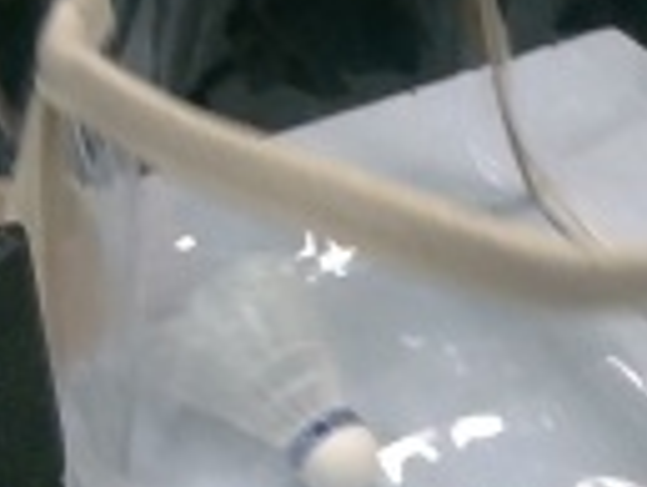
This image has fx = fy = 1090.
Input: I want to know how far the spot at pixel (328, 323) is from the camera. Answer in cm. Number only.
Output: 42
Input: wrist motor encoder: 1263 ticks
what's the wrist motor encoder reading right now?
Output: the wrist motor encoder reads 1263 ticks.
Input: Distance, the spot at (268, 384) to the spot at pixel (348, 288), in cm? Number only.
Output: 6
Input: Can you tell if the spot at (268, 384) is more than 92 centimetres away from the camera? Reply YES or NO.
Output: NO
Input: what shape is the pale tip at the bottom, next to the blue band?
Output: rounded, like a dome
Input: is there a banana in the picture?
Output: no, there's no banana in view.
Input: How much distance separates the camera from the spot at pixel (62, 263), in cm? Number only.
Output: 19
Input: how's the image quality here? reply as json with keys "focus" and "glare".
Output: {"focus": "blurry", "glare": true}
